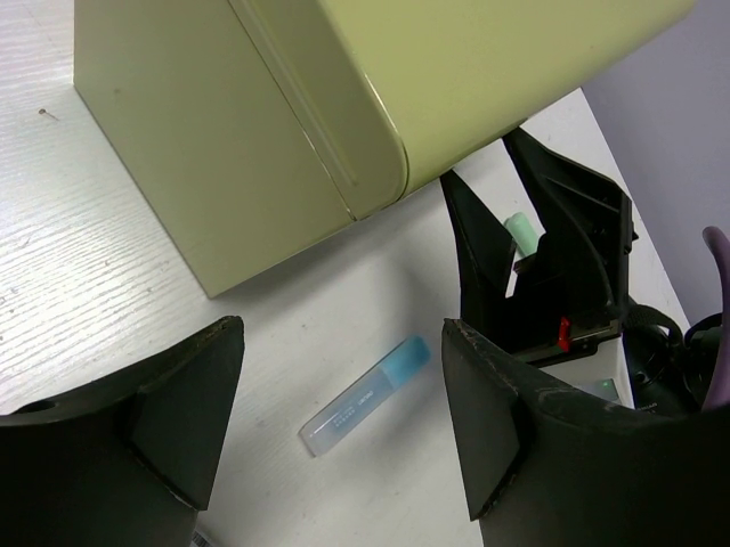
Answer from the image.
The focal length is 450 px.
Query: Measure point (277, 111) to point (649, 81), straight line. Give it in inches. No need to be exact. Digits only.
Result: 24
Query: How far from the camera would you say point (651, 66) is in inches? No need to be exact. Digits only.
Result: 22
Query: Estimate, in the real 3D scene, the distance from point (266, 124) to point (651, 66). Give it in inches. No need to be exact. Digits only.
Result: 24
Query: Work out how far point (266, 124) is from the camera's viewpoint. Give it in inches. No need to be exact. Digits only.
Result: 6
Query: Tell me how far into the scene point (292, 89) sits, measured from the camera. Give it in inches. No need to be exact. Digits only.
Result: 5
